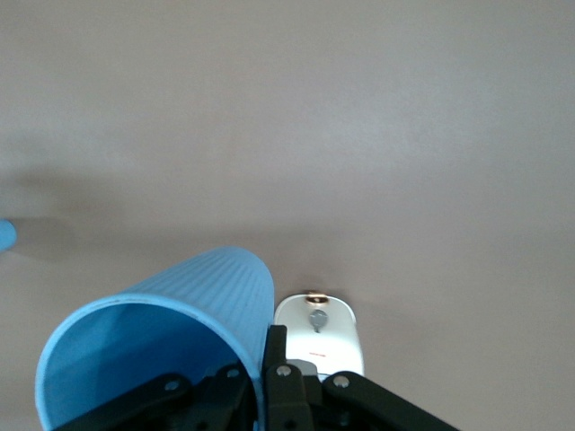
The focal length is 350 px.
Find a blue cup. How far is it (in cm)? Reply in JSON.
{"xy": [199, 318], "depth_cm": 11.6}
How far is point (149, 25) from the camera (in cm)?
57.1
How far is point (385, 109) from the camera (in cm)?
55.7
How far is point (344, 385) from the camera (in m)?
0.106
